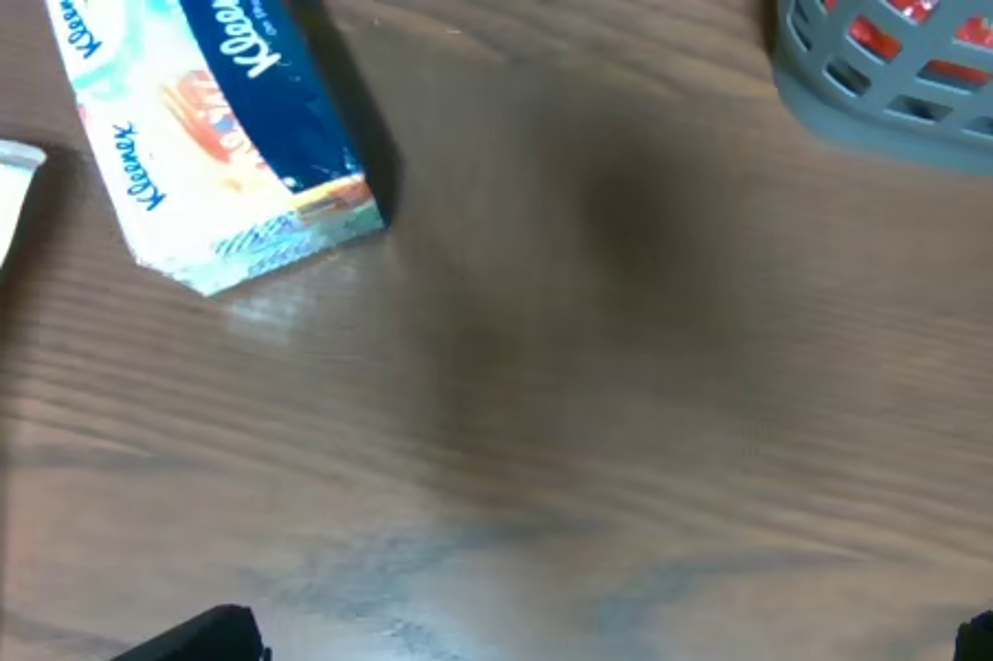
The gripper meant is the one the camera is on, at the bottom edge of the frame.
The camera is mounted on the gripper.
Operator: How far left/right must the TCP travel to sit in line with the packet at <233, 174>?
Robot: 0.116 m to the left
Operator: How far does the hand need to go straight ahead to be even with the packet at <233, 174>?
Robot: roughly 0.158 m
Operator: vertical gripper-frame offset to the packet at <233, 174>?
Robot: 0.037 m up
